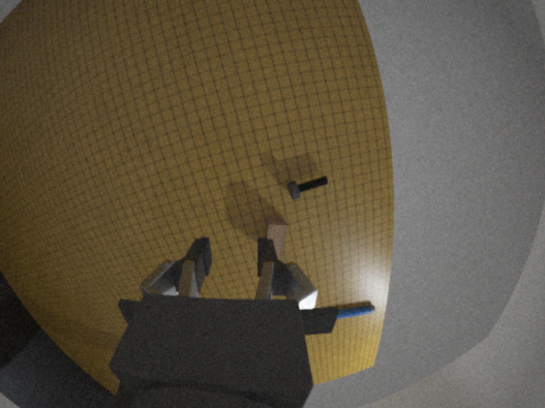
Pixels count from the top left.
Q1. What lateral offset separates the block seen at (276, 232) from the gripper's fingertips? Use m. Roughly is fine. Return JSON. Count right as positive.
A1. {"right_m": 0.04}

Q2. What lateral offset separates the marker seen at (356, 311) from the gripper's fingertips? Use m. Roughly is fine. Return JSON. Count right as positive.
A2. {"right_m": 0.21}

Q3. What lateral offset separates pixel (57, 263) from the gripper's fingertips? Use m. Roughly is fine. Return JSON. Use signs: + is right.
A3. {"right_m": -0.37}

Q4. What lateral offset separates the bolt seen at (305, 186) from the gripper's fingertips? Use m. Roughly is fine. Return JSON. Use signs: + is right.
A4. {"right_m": 0.08}

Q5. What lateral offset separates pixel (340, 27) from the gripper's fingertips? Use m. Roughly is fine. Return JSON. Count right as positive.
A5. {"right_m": 0.12}

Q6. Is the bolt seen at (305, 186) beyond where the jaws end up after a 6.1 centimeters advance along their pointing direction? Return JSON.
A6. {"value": true}

